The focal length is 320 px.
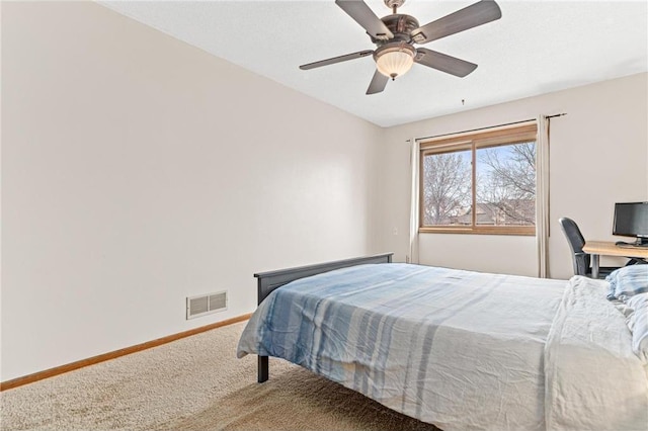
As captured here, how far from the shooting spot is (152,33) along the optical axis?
267 cm

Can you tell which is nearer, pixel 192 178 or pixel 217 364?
pixel 217 364

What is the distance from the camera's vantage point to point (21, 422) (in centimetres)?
164

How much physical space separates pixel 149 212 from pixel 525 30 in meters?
3.39

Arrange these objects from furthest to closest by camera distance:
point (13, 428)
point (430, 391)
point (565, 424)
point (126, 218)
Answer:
point (126, 218) > point (13, 428) > point (430, 391) > point (565, 424)

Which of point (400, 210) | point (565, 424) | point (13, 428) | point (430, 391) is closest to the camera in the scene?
point (565, 424)

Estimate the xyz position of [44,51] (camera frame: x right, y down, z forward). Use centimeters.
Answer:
(-186, -110, 214)

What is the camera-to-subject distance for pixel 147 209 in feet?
8.63

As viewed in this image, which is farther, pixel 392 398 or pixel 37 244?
pixel 37 244

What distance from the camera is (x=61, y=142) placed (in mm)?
2199

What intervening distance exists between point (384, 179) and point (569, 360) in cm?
438

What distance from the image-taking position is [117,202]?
8.07ft

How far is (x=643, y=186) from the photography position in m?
3.28

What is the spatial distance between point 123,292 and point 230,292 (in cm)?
98

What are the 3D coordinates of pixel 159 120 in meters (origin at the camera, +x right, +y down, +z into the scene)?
(-1.38, -0.80, 2.70)

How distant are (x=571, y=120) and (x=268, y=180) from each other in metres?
3.53

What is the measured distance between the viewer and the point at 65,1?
7.30ft

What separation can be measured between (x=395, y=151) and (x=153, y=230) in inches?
149

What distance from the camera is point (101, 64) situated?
239cm

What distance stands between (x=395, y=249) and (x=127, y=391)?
3.97 metres

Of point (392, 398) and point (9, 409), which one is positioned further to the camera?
point (9, 409)

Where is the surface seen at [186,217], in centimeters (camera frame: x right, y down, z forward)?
(-123, 1, 288)

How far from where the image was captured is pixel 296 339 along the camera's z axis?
1.77 meters
